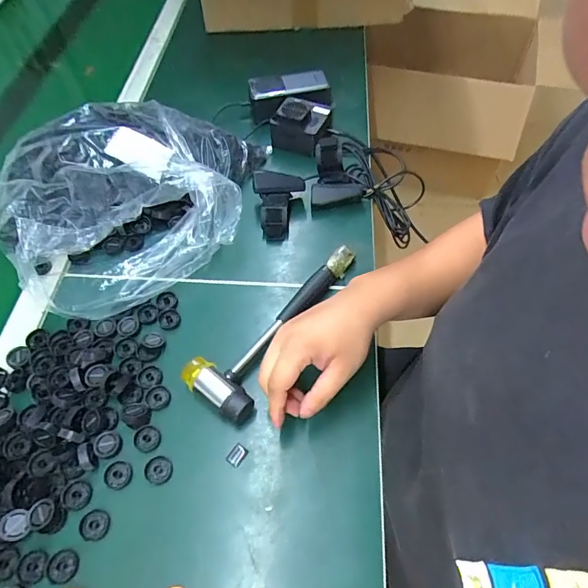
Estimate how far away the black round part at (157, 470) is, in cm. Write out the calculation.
Opposite edges: (159, 455), (159, 485)
Physical size ~ 2.9 cm
Size in the image = 485 - 455 = 30 px
Focal length ~ 410 px
Distance = focal length * physical size / size in the image = 410 * 2.9 / 30 = 39.6 cm
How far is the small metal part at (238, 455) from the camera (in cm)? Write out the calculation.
Opposite edges: (243, 446), (230, 464)
Physical size ~ 2.3 cm
Size in the image = sqrt((243 - 230)**2 + (464 - 446)**2) = 22 px
Distance = focal length * physical size / size in the image = 410 * 2.3 / 22 = 42.9 cm
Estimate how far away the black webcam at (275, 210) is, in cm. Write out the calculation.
Opposite edges: (278, 172), (278, 242)
Physical size ~ 9.4 cm
Size in the image = 242 - 172 = 70 px
Distance = focal length * physical size / size in the image = 410 * 9.4 / 70 = 55.1 cm
